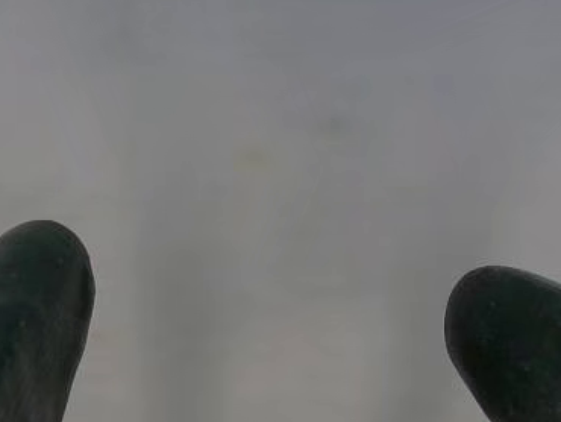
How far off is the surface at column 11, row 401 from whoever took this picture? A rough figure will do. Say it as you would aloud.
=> Six centimetres.
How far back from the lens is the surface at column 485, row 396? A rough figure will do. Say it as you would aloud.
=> Nine centimetres.
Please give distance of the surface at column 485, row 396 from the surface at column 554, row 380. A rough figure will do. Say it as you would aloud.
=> Two centimetres.
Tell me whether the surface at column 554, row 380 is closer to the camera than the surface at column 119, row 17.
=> Yes.
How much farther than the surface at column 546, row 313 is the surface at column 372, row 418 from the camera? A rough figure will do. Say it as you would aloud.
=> Sixty-seven centimetres.
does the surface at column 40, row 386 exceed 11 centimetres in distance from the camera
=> No.
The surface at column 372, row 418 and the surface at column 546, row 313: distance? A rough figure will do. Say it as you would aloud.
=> Seventy-one centimetres.
